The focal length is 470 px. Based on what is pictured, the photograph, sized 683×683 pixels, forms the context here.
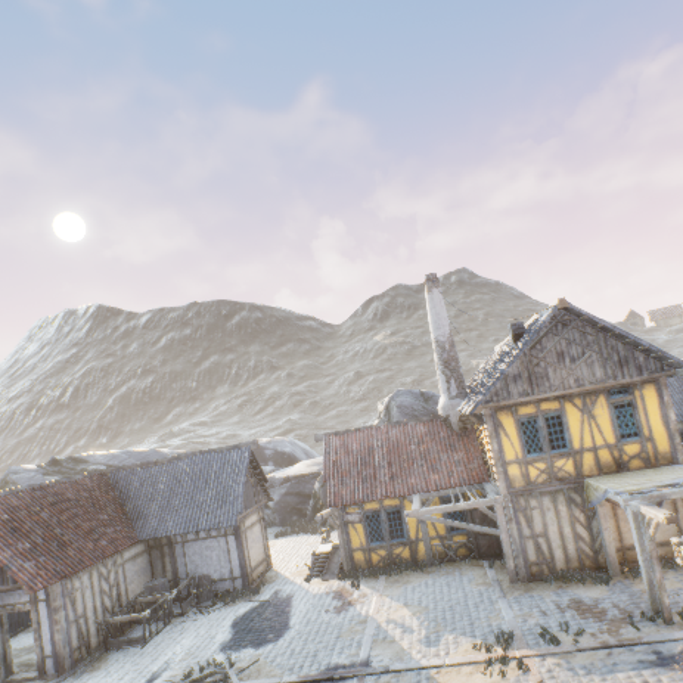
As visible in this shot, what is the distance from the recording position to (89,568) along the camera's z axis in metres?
16.5

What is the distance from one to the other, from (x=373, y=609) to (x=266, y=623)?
3.80m

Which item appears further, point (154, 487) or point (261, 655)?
point (154, 487)

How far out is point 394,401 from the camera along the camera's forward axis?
28.9m

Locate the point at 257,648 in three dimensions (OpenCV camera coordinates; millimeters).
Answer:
(-2560, 9505, 13939)

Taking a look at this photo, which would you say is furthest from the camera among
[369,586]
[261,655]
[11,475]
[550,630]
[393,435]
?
[11,475]

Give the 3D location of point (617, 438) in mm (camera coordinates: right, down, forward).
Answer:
(9087, 3293, 15031)

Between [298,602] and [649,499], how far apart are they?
12.3 m

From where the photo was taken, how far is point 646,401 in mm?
15063

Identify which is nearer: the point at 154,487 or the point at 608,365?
the point at 608,365

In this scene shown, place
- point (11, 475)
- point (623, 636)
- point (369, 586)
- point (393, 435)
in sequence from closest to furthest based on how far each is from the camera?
point (623, 636) < point (369, 586) < point (393, 435) < point (11, 475)

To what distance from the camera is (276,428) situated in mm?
70802

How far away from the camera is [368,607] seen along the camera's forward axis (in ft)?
50.6

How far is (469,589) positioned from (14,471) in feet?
111

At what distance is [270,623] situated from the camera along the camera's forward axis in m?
15.6

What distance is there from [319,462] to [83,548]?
79.0 ft

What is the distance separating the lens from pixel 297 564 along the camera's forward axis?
21791 mm

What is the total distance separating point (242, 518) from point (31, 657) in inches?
337

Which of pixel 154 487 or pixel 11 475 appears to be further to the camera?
pixel 11 475

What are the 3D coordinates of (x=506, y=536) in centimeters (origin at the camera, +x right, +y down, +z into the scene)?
(557, 663, 1525)

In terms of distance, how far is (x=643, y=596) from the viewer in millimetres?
12570

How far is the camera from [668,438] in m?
14.8

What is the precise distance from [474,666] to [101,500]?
16.6 meters
